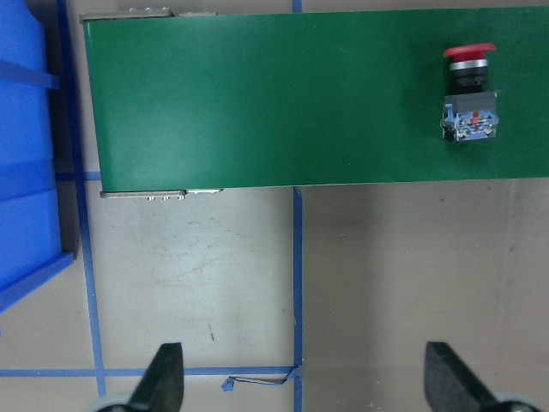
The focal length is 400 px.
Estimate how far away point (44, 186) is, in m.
0.408
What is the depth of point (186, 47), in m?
0.346
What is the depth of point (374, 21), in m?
0.344
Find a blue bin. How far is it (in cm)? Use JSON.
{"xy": [31, 257], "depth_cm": 38.7}
